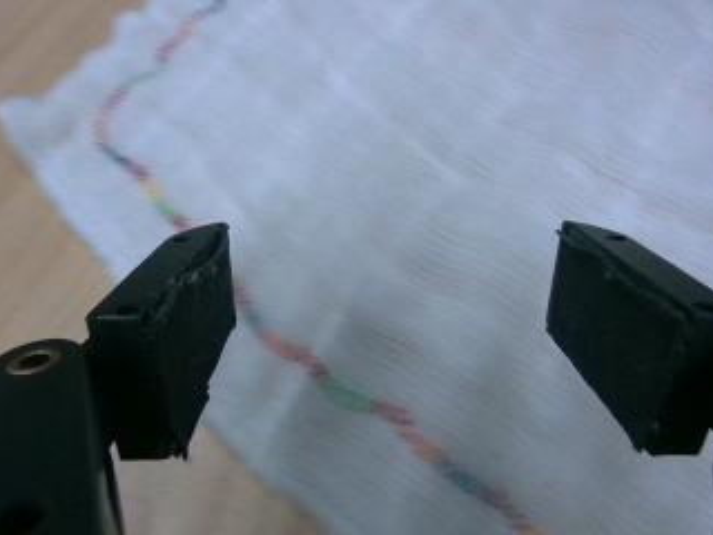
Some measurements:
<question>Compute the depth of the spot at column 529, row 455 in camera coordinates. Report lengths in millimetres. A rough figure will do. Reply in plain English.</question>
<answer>The estimated depth of the spot at column 529, row 455 from the camera is 115 mm.</answer>
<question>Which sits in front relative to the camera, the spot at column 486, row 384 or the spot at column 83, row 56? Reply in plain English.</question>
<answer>Comparing how far the spot at column 486, row 384 and the spot at column 83, row 56 are from the camera, the nearer is the spot at column 486, row 384.</answer>
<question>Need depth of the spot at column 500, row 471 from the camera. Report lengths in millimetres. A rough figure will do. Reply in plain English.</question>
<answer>The camera's distance to the spot at column 500, row 471 comes out to 115 mm.</answer>
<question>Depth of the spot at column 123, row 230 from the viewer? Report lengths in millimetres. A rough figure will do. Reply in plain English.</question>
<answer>Seen from the camera, the spot at column 123, row 230 lies at a depth of 155 mm.</answer>
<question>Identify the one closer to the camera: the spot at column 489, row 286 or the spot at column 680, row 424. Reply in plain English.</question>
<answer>Depth-wise, of the spot at column 489, row 286 and the spot at column 680, row 424, the nearer is the spot at column 680, row 424.</answer>
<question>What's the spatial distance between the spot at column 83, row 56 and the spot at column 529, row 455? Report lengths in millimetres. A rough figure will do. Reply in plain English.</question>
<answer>The distance of the spot at column 83, row 56 from the spot at column 529, row 455 is about 209 mm.</answer>
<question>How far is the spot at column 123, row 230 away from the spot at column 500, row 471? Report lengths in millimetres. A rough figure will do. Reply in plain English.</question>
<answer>A string stretched from the spot at column 123, row 230 to the spot at column 500, row 471 would measure 131 mm.</answer>
